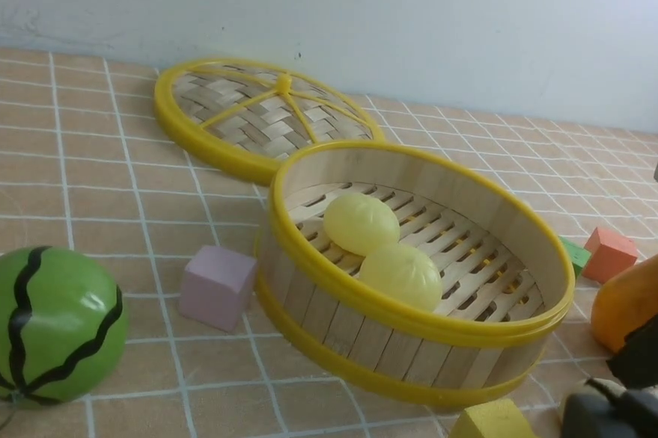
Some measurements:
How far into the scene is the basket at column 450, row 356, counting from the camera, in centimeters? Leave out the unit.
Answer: 39.1
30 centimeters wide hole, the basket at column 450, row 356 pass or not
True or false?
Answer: true
